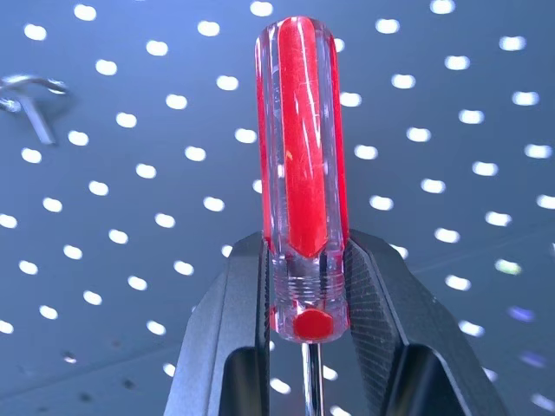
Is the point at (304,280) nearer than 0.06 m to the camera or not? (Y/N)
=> N.
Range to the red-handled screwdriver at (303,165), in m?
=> Maybe 0.090 m.
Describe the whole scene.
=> A dark two-fingered gripper holds a screwdriver with a clear and red handle, its metal shaft pointing toward the bottom of the picture. Behind it is a blue-grey perforated panel with rows of bright holes, and a shiny metal hook is at the left.
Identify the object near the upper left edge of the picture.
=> It is a shiny metal piece that looks like a pegboard hook.
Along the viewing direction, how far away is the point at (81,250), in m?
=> That's 0.171 m.
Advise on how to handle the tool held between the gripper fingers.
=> Keep a firm grip on its handle and point the metal shaft away from people.
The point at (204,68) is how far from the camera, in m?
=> 0.160 m or so.
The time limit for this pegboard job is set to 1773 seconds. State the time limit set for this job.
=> 1773 seconds
